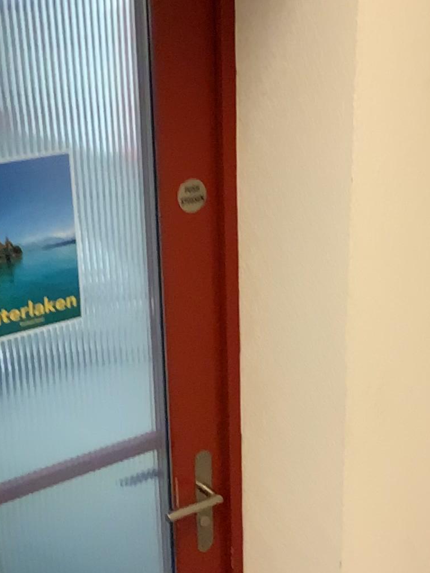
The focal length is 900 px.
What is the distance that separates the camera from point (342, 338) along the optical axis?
1450mm

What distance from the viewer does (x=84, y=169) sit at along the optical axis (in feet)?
6.14

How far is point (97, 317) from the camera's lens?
1.80 meters

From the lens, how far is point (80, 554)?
5.59 ft

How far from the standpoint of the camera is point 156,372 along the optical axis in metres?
1.66

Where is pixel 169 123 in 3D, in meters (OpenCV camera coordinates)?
(-0.08, -0.28, 1.52)

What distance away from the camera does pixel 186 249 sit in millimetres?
1604

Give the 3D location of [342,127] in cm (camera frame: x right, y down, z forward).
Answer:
(19, -23, 134)

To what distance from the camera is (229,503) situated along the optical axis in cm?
184

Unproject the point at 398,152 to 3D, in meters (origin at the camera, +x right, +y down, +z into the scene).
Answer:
(0.28, -0.20, 1.38)

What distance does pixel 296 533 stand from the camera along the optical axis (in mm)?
1659

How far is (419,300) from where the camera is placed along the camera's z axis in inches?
59.4

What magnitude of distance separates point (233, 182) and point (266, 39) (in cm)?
28
